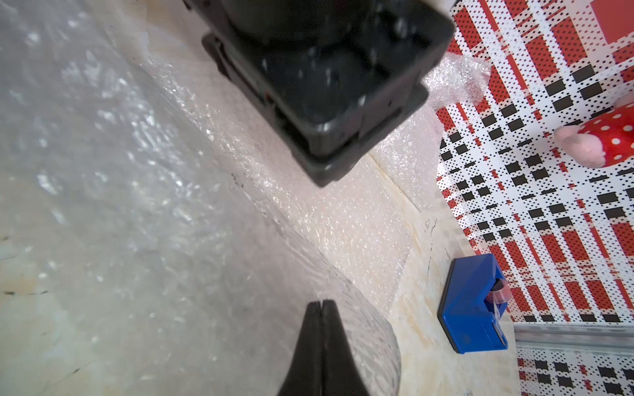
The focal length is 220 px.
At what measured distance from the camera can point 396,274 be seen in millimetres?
299

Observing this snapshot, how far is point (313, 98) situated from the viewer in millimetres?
68

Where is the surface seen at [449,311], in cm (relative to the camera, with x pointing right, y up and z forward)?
(18.7, -15.7, 32.0)

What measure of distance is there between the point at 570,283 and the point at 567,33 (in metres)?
0.48

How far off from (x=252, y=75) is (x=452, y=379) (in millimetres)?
413

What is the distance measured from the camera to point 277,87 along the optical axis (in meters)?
0.07

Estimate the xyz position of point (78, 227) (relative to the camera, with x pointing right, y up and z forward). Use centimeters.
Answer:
(-12.7, -1.6, 11.6)

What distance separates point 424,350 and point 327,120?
32.9 cm

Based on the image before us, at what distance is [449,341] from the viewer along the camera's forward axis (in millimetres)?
330

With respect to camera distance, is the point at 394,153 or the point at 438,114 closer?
the point at 394,153

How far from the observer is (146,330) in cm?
12.1

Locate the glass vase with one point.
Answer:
(373, 346)

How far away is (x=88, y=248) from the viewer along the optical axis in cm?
11.6

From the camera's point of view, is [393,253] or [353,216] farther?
[393,253]

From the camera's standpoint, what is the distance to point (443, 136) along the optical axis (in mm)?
523

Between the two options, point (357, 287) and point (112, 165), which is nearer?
point (112, 165)

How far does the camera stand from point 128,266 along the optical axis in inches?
4.90

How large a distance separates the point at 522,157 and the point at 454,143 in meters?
0.13
